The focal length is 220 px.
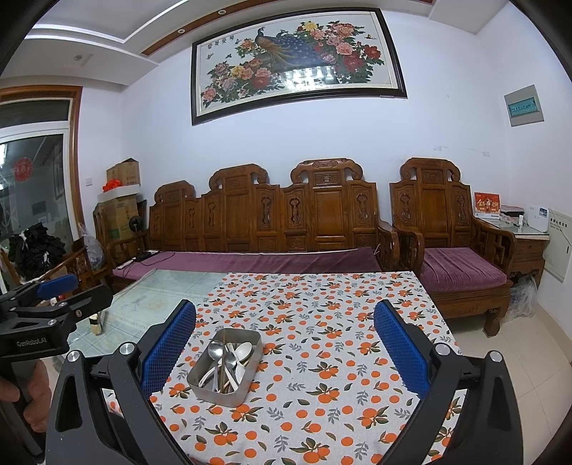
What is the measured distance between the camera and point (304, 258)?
1414 millimetres

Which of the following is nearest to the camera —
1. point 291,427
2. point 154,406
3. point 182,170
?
point 291,427

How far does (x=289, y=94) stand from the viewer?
142.2 cm

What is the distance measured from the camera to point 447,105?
44.38 inches

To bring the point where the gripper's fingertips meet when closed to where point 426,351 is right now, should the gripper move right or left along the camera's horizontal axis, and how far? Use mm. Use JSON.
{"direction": "right", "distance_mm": 52}

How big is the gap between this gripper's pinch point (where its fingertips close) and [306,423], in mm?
350

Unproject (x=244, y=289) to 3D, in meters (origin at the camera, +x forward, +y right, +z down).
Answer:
(0.864, -0.162, 0.193)

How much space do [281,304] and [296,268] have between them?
0.54 m

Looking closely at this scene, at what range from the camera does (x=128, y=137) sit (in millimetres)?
1900

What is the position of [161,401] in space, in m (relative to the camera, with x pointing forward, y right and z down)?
(0.337, -0.276, 0.358)

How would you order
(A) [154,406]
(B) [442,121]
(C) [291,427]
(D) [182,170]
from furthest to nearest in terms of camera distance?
1. (D) [182,170]
2. (B) [442,121]
3. (A) [154,406]
4. (C) [291,427]

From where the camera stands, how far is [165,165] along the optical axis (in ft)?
6.11

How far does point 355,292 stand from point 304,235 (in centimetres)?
86.0

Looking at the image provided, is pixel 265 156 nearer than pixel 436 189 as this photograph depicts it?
No

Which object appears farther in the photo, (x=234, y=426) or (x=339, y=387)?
(x=339, y=387)

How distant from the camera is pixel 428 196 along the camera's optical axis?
52.18 inches

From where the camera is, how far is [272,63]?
136.0 centimetres

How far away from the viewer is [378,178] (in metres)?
1.45

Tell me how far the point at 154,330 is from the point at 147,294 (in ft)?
3.23

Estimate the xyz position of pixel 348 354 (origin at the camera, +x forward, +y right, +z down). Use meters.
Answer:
(0.472, 0.156, 0.276)

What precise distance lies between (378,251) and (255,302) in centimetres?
88.6

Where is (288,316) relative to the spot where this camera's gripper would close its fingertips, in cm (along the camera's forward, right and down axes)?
(53.6, 1.1, 19.7)

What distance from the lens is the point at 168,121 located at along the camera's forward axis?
5.670 feet

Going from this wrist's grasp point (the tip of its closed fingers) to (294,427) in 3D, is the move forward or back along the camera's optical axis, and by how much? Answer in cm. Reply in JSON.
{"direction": "forward", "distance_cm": 16.8}

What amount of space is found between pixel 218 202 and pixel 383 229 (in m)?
1.28

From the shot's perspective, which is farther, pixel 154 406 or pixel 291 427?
pixel 154 406

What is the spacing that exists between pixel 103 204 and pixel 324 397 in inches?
94.76
